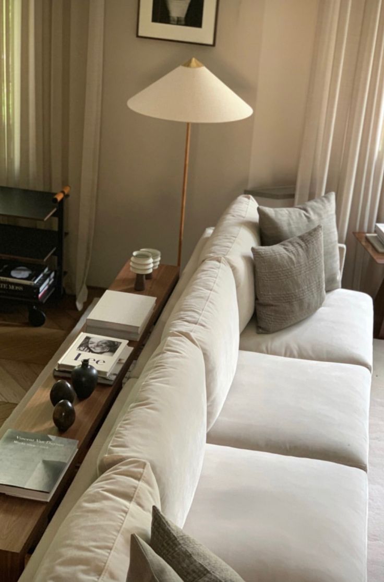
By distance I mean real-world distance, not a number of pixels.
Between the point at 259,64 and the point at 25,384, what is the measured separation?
204 cm

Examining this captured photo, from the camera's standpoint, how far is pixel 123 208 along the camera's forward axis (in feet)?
13.3

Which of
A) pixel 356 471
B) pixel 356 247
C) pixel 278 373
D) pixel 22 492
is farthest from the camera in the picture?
pixel 356 247

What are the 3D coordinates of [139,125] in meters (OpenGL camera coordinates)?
(-0.29, 0.92, -3.85)

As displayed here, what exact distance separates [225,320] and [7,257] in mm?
1569

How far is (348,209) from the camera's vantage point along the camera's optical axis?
12.5 ft

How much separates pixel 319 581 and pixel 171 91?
7.16 ft

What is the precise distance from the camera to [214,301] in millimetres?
2420

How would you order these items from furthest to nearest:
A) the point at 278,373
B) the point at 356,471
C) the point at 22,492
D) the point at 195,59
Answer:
the point at 195,59, the point at 278,373, the point at 356,471, the point at 22,492

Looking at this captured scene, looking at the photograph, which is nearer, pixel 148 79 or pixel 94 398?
pixel 94 398

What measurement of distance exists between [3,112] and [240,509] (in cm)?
274

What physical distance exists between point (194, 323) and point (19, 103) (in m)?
2.14

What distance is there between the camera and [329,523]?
1.89 m

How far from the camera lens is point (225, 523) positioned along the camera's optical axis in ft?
6.07

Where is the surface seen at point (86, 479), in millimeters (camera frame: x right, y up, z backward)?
(-273, -486, -1791)

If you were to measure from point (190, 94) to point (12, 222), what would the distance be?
1.47 metres

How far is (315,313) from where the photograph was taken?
311cm

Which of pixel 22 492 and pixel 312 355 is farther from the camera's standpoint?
pixel 312 355

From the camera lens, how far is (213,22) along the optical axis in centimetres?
358

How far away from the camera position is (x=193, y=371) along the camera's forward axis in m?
2.03

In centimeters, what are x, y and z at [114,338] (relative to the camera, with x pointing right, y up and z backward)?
(-29, -17, -255)

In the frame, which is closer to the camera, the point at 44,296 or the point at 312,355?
the point at 312,355

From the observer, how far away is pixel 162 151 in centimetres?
390
